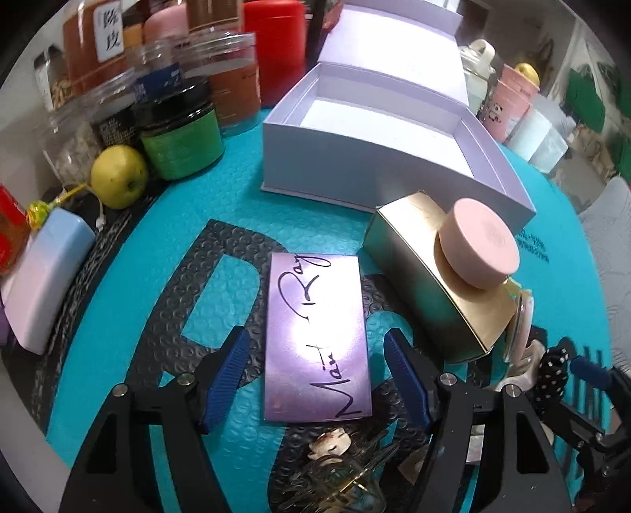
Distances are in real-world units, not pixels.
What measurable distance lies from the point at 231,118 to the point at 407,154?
17.7 centimetres

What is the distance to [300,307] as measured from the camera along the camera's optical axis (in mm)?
121

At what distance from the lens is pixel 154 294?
129 mm

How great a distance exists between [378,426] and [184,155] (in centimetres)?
23.1

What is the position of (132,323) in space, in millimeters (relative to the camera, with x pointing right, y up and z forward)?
(-113, -35, 117)

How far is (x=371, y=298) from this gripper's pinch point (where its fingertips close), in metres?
0.041

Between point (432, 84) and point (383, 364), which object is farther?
point (432, 84)

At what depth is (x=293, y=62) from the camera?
0.716 ft

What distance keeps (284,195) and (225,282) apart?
0.082 metres

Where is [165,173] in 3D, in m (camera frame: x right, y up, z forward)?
(-0.127, 0.080, 0.169)

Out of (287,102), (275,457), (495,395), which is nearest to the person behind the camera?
(495,395)

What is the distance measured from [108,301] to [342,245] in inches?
6.72

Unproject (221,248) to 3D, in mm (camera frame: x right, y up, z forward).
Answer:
(-60, 12, 150)

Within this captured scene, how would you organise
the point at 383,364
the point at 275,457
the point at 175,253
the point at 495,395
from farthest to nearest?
the point at 175,253
the point at 383,364
the point at 275,457
the point at 495,395

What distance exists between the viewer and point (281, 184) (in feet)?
0.561

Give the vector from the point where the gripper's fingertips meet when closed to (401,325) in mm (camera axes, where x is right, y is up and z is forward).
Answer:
(53, -1, 7)

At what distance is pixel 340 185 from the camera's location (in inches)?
6.41

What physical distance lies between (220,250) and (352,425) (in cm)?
13.1

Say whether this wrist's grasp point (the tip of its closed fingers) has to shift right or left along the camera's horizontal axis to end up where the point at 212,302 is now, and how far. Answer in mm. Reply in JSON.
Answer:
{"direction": "left", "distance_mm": 59}

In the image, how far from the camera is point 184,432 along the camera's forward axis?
0.049 m

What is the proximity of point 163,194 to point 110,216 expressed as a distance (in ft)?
0.193

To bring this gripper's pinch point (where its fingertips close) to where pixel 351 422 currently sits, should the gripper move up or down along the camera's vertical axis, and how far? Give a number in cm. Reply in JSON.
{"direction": "down", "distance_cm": 4.6}

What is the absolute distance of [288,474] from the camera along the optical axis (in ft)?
0.286

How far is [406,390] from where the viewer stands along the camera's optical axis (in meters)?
0.083

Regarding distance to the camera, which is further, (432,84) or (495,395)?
(432,84)

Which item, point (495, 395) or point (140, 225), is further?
point (140, 225)

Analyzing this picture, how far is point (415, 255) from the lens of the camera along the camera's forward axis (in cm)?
11.9
